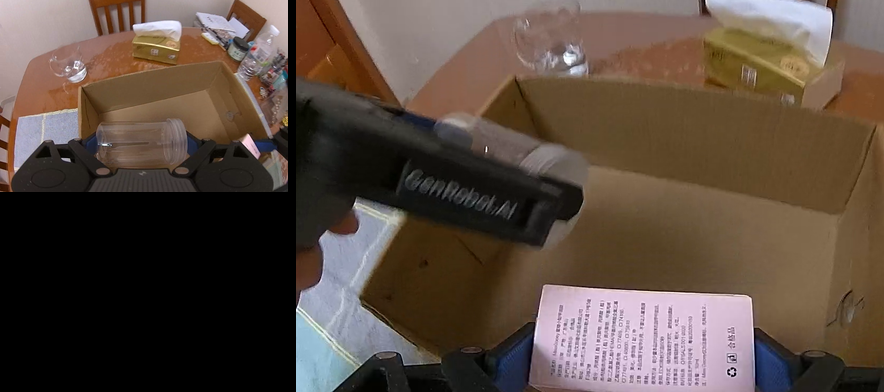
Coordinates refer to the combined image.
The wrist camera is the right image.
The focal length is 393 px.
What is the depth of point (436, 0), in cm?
117.3
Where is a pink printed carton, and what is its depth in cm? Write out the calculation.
Location: (643, 344)
Edges: (533, 339), (755, 351)
Size in pixels = √((755 - 533)² + (351 - 339)²) = 222 px
Actual size ≈ 7.0 cm
Distance from the camera = focal length × actual size / size in pixels = 393 × 7.0 / 222 = 12.4 cm
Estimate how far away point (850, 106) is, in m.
0.383
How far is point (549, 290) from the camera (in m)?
0.125
